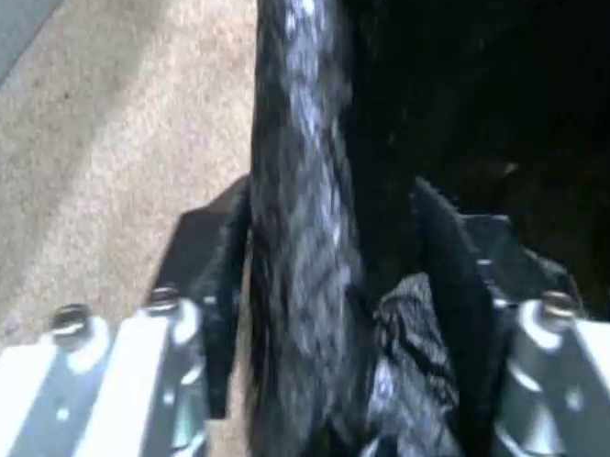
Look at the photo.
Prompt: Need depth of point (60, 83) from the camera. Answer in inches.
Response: 15.7

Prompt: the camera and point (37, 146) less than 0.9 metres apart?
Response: yes

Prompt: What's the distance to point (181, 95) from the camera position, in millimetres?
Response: 401

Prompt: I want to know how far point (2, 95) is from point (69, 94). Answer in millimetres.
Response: 58

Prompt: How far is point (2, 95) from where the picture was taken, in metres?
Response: 0.390

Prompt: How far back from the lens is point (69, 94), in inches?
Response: 15.6

